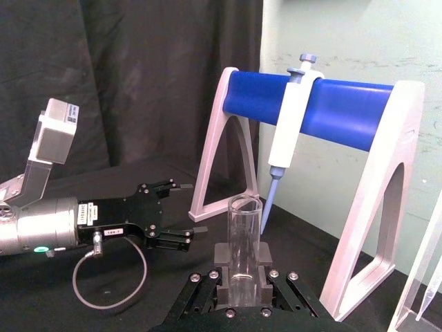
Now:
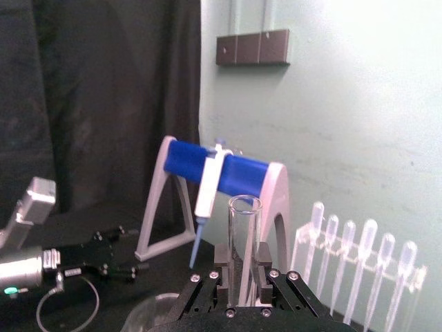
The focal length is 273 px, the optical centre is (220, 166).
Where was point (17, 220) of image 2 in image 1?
[30, 157]
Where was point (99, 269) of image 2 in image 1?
[144, 230]
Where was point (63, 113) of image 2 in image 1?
[107, 53]
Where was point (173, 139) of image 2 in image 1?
[235, 70]
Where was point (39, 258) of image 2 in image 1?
[71, 212]
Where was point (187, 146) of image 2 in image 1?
[255, 77]
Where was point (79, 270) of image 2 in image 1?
[120, 230]
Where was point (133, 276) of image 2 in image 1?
[187, 240]
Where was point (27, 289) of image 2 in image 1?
[63, 248]
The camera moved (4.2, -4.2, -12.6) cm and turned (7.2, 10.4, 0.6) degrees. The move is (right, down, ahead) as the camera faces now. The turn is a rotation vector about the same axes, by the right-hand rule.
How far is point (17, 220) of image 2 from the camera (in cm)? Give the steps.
In image 1: (30, 157)
Lens distortion: small
Corrected for the turn = (30, 157) rotated by (-7.2, -10.4, -0.6) degrees = (-56, 195)
Disparity in x = -56 − 17 = -73 px
Pixels from centre = -56 − 220 = -276 px
Depth = (focal length × move right − pixels from centre × move ahead) / disparity = (273 × 4.2 − (-276) × (-12.6)) / (-73) = (1146.6 − 3477.6) / (-73) = -2331 / (-73) = 31.9 cm
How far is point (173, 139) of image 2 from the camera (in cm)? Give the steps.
In image 1: (235, 70)
Lens distortion: small
Corrected for the turn = (235, 70) rotated by (-7.2, -10.4, -0.6) degrees = (185, 107)
Disparity in y = 107 − 139 = -32 px
Pixels from centre = 107 − 166 = -59 px
Depth = (focal length × move down − pixels from centre × move ahead) / disparity = (273 × (-4.2) − (-59) × (-12.6)) / (-32) = (-1146.6 − 743.4) / (-32) = -1890 / (-32) = 59.1 cm
